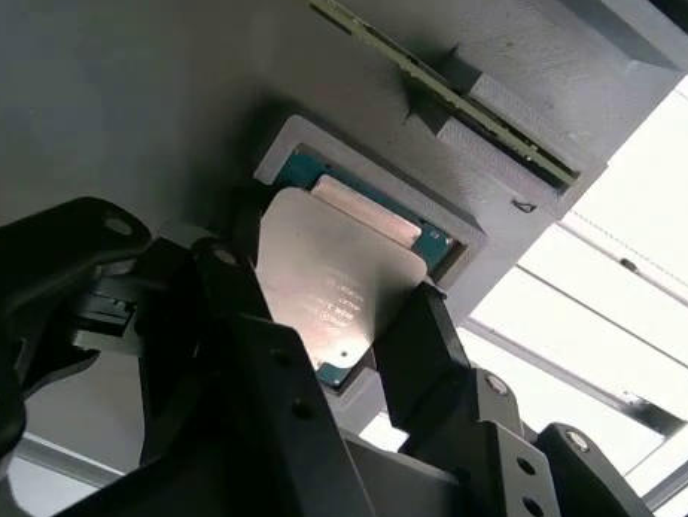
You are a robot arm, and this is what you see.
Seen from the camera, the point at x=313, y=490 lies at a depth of 65 millimetres.
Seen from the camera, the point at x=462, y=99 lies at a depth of 115 millimetres.
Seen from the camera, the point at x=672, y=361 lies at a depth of 194 millimetres.
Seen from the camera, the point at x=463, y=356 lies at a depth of 130 millimetres.
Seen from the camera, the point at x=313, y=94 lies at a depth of 140 millimetres.
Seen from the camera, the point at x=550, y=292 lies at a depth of 178 millimetres.
